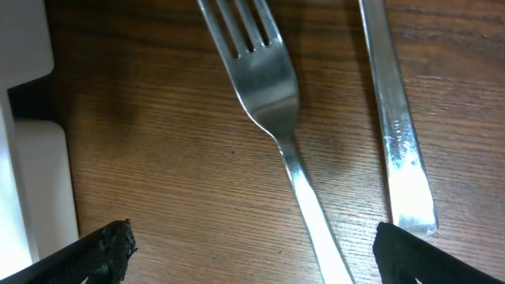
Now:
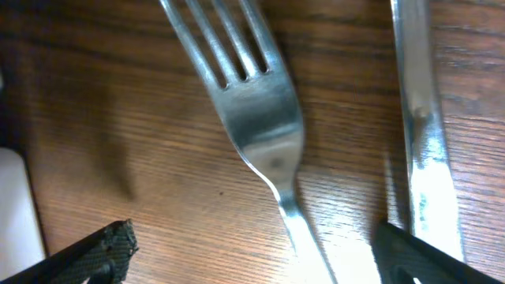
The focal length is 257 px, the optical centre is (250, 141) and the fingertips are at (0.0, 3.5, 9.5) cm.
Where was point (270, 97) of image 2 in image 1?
[272, 66]
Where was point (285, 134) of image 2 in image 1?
[284, 97]
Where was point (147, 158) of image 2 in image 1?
[171, 125]
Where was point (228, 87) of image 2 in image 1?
[239, 58]
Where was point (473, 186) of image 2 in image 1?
[432, 133]
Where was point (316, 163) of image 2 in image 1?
[309, 121]
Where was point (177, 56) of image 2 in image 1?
[197, 37]
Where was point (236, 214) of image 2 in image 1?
[245, 170]
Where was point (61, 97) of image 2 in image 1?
[97, 75]
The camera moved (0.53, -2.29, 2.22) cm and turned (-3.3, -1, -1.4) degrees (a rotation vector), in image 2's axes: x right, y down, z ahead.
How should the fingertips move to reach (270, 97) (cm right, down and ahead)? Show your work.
Match in image 1: (272, 66)
Lens distortion: small
With the camera's turn undone = (272, 66) rotated by (3.3, 1, 1.4) degrees = (279, 50)
Parallax in y = 50 − 97 = -47 px
Pixels from centre = 50 − 141 = -91 px
Depth = (focal length × move down − pixels from centre × move ahead) ÷ parallax = (257 × (-2.29) − (-91) × 2.22) ÷ (-47) = (-588.53 − (-202.02)) ÷ (-47) = -386.51 ÷ (-47) = 8.2 cm
Right of the camera = (x − centre x) × depth ÷ focal length = (270 − 250) × 8.2 ÷ 257 = 0.6 cm
Down from the camera = (y − centre y) × depth ÷ focal length = (97 − 141) × 8.2 ÷ 257 = -1.4 cm
From the fingertips = (right, down, depth) − fingertips = (0.6, -1.4, 8.2) − (0.0, 3.5, 9.5) = (0.6, -4.9, -1.3) cm
Is that point where the fingertips would close? no
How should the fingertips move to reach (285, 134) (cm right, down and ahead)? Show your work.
Match in image 1: (284, 97)
Lens distortion: small
With the camera's turn undone = (284, 97) rotated by (3.3, 1, 1.4) degrees = (290, 82)
Parallax in y = 82 − 134 = -52 px
Pixels from centre = 82 − 141 = -59 px
Depth = (focal length × move down − pixels from centre × move ahead) ÷ parallax = (257 × (-2.29) − (-59) × 2.22) ÷ (-52) = (-588.53 − (-130.98)) ÷ (-52) = -457.55 ÷ (-52) = 8.8 cm
Right of the camera = (x − centre x) × depth ÷ focal length = (285 − 250) × 8.8 ÷ 257 = 1.2 cm
Down from the camera = (y − centre y) × depth ÷ focal length = (134 − 141) × 8.8 ÷ 257 = -0.2 cm
From the fingertips = (right, down, depth) − fingertips = (1.2, -0.2, 8.8) − (0.0, 3.5, 9.5) = (1.2, -3.7, -0.7) cm
Is that point where the fingertips would close? no
